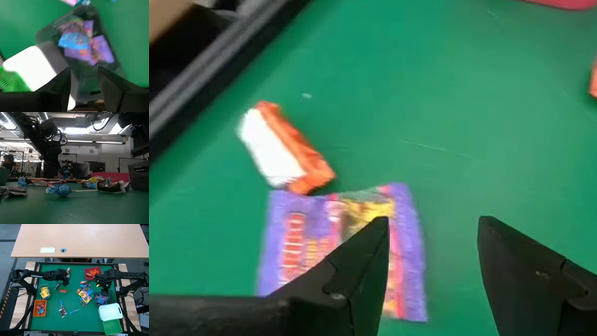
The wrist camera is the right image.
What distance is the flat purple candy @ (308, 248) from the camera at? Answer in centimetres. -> The camera is 18.6 centimetres from the flat purple candy @ (308, 248).
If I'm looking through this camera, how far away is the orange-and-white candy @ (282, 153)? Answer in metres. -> Roughly 0.197 metres.
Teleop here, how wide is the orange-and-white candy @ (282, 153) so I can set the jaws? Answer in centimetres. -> Maybe 3.4 centimetres.
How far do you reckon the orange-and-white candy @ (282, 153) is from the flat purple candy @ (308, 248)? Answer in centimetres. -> Around 5.8 centimetres.
